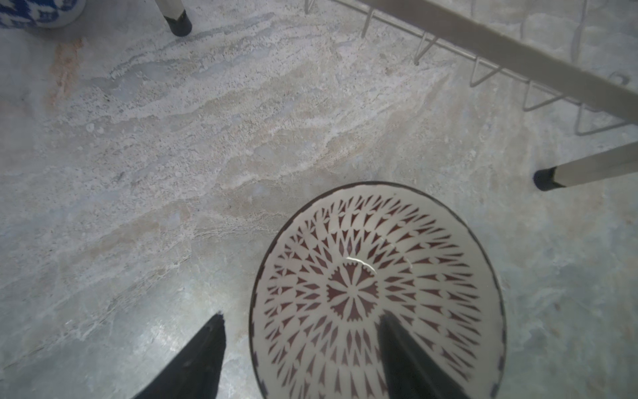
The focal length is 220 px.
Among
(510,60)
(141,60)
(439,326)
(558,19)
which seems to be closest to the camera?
(510,60)

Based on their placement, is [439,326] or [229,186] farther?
[229,186]

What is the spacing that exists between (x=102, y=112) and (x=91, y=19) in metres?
0.07

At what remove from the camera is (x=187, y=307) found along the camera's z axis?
0.479 ft

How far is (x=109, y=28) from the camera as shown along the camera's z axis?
0.563ft

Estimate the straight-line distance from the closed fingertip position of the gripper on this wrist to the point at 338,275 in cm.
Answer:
5.8

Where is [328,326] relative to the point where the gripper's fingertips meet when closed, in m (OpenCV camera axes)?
(0.018, 0.023, 0.044)

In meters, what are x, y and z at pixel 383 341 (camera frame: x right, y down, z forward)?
(0.033, 0.053, 0.089)

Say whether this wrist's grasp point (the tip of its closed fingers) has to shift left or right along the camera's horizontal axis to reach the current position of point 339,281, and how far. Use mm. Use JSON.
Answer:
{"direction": "right", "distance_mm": 25}

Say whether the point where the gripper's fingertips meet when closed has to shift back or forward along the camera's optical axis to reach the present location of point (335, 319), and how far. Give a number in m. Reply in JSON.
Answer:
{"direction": "forward", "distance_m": 0.046}

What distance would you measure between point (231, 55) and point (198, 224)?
12.5 cm

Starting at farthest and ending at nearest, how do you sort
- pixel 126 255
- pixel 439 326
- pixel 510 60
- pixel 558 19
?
pixel 558 19, pixel 126 255, pixel 439 326, pixel 510 60

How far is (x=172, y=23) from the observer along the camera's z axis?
0.543 feet

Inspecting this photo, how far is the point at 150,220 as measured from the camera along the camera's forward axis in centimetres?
15.3

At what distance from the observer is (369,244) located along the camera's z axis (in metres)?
0.15

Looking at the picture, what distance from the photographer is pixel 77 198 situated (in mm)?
152

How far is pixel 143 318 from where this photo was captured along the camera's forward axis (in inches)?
5.64

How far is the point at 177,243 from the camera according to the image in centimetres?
15.2

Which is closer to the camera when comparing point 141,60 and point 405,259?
point 405,259

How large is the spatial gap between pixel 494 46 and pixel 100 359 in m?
0.26

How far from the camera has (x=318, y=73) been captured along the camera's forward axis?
0.18 m

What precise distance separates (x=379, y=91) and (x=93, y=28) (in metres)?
0.23

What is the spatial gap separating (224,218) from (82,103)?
0.13 metres

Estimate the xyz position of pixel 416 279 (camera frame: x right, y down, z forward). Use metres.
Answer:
(0.071, 0.046, 0.138)

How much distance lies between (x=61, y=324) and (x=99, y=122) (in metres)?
0.13

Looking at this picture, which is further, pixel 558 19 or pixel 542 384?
pixel 558 19

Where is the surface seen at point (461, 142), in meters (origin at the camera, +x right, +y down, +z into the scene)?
(0.127, -0.043, 0.178)
